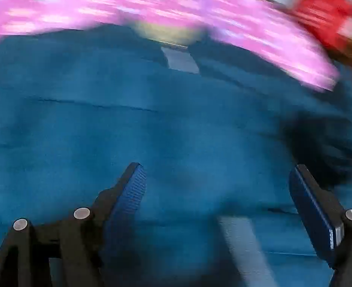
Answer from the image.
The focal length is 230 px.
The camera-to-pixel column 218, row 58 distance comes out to 35.5 cm.
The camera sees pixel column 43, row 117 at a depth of 19.6 cm.
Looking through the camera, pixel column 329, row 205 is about 7.4 cm away.
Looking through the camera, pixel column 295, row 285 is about 15.7 cm away.
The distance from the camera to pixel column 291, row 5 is 107.0 cm.
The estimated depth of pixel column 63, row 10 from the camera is 37.6 cm.
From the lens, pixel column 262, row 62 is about 39.6 cm away.
